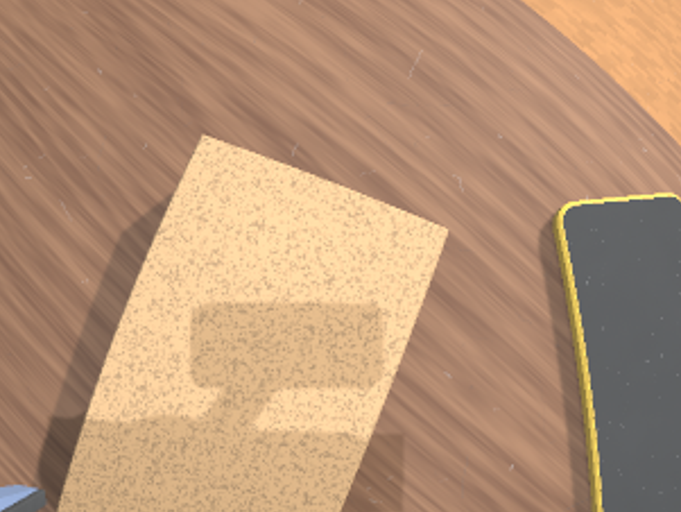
Tell me the distance between the camera and the box at (231, 417). A rough figure will do. Reply in plain English.
=> Judging by eye, the box at (231, 417) is 7 in from the camera.
Which is closer to the camera if you compare the phone at (641, 363) and the surface at (469, 5)? Reply in plain English.
=> From the camera's viewpoint, the closer of the phone at (641, 363) and the surface at (469, 5) is the phone at (641, 363).
Looking at this photo, what's the depth of the surface at (317, 229)? A rough figure will do. Reply in plain English.
=> From where the picture was taken, the surface at (317, 229) is about 8 in away.
Quick one: depth of the surface at (87, 152)? A rough figure will do. Reply in plain English.
=> From the lens, the surface at (87, 152) is about 9 in away.
